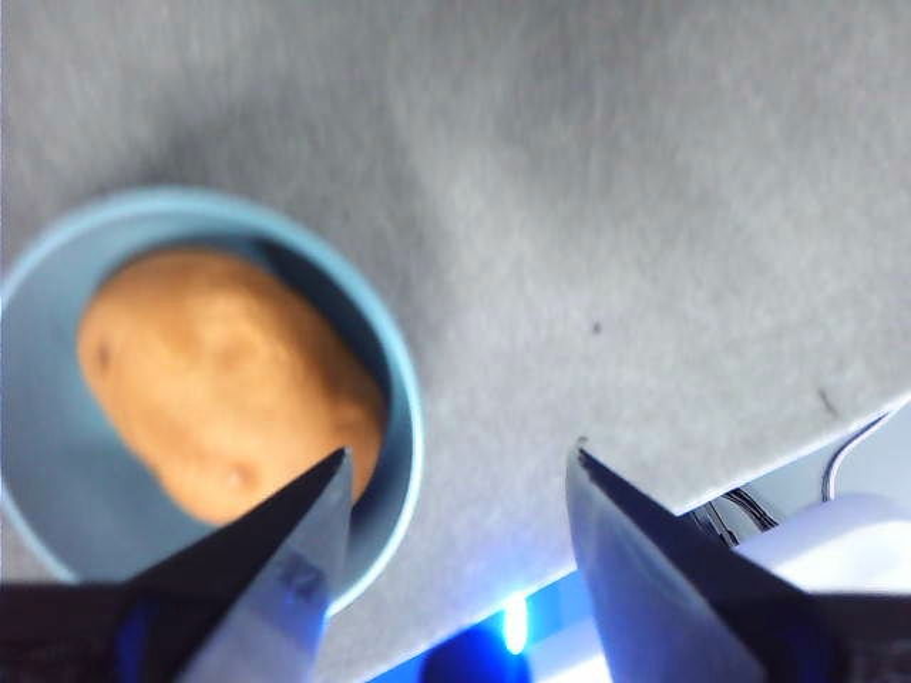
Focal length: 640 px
Sorting the image centre and the potato @ (221, 376) by x descending, which comes first, the object or the centre?
The centre
If the gripper pulled the potato @ (221, 376) sideways toward itself, which way would the potato @ (221, 376) slide, right or left, from the camera's view?
Right
